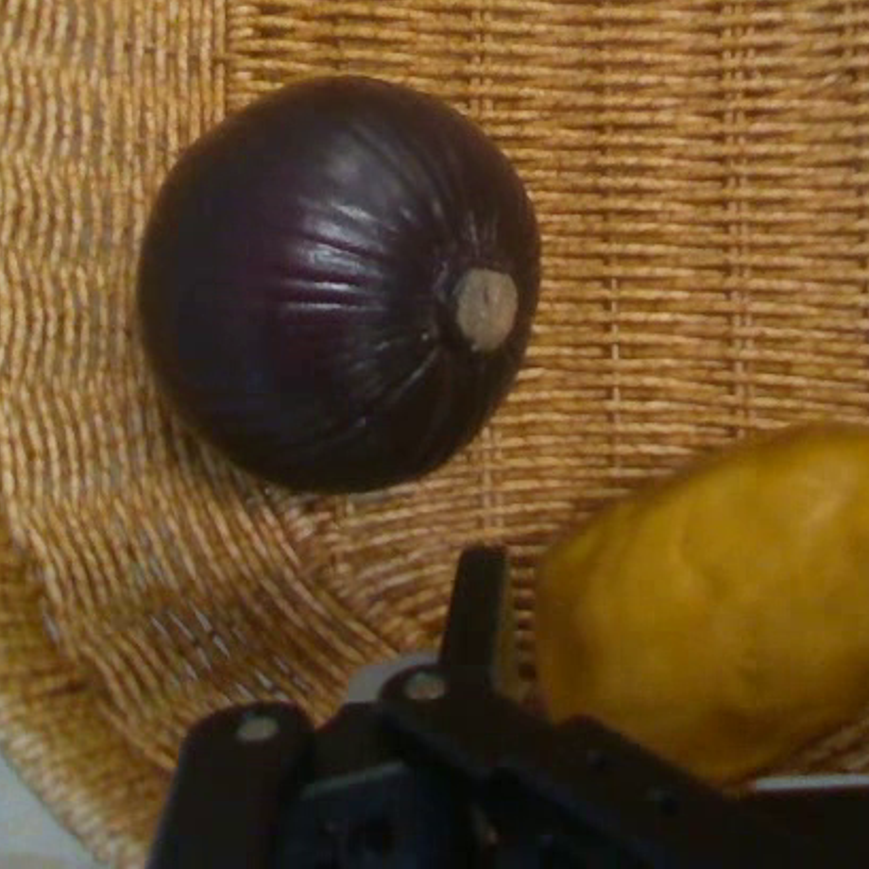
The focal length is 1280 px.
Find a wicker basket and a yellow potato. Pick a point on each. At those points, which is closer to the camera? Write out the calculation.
Wicker basket: at (88, 553), depth ≈ 26.7 cm
Yellow potato: at (776, 583), depth ≈ 23.2 cm
Comparison: 23.2 < 26.7
Closer: yellow potato
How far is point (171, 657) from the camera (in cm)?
27.2
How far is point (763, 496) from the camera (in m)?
0.238
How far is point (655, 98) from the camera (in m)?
0.295
